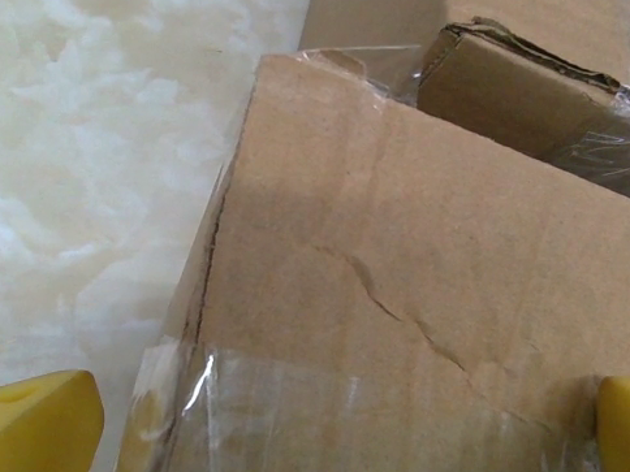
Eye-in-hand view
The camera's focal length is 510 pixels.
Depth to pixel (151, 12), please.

9.7in

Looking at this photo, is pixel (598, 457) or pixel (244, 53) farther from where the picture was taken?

pixel (244, 53)

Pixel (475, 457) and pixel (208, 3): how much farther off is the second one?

6.7in

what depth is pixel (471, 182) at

3.8in

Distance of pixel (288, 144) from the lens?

3.6in

